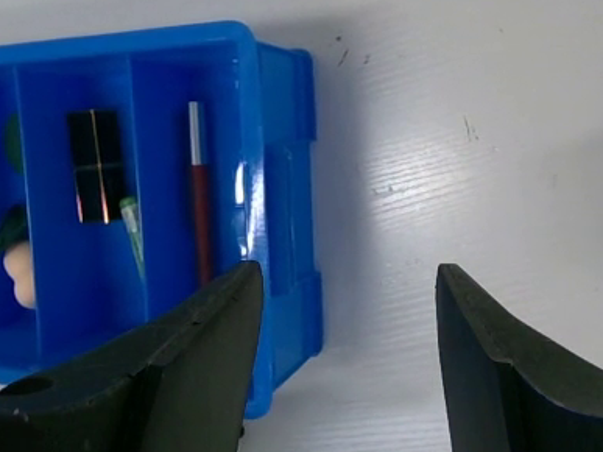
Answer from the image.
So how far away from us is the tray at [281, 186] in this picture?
About 32.4 cm
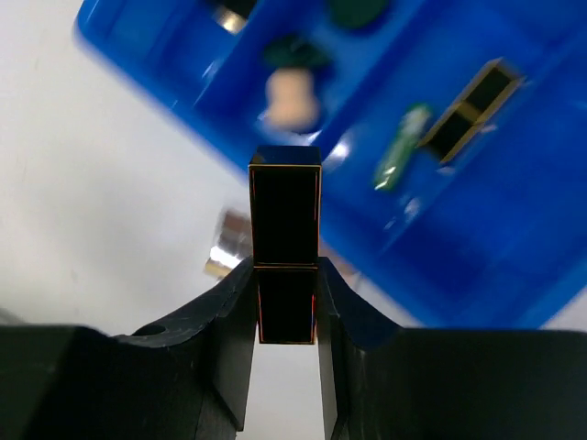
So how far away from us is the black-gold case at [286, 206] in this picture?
About 11.1 cm
